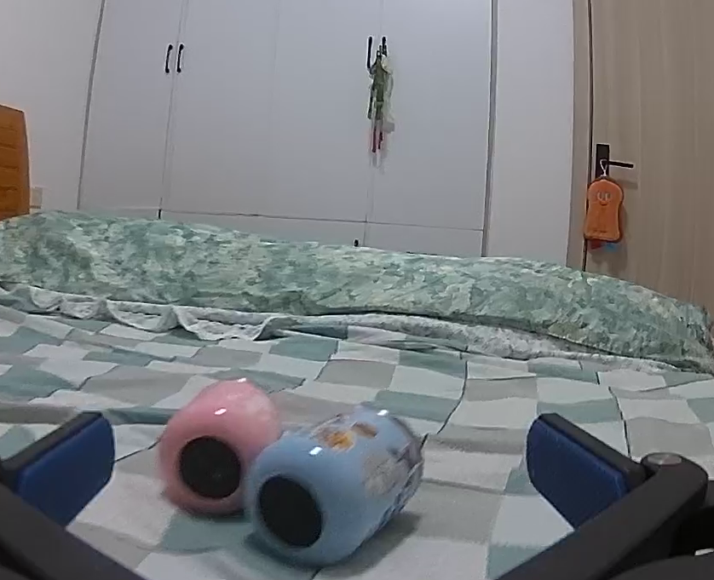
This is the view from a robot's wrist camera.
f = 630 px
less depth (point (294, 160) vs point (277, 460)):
point (277, 460)
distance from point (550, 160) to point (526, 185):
13 cm
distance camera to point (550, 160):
217 cm
